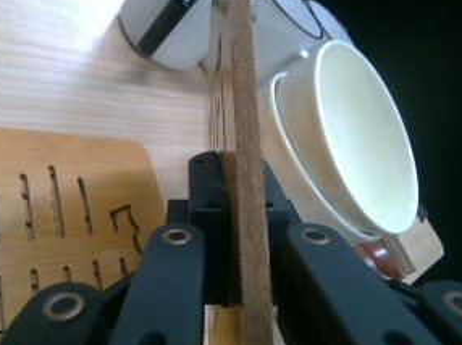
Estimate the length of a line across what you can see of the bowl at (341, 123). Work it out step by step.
Physical size ≈ 11.1 cm
Edge pixels: (306, 58), (402, 231)
Size in pixels = √((402 − 306)² + (231 − 58)²) = 198 px
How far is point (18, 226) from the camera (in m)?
0.16
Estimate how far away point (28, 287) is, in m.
0.15
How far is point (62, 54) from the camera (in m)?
0.25
